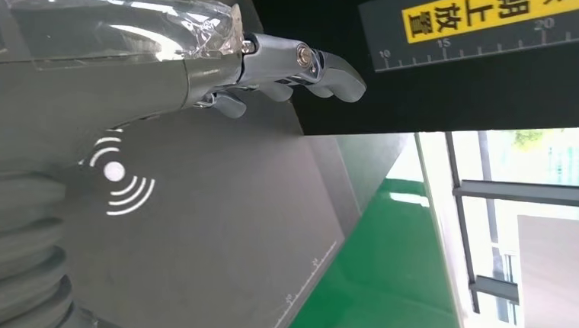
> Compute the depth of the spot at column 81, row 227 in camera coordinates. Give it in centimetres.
15.2
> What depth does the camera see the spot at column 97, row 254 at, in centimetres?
15.7
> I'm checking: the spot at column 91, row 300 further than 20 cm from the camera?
nope
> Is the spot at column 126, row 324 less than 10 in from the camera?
yep
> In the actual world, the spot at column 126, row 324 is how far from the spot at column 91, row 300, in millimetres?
23
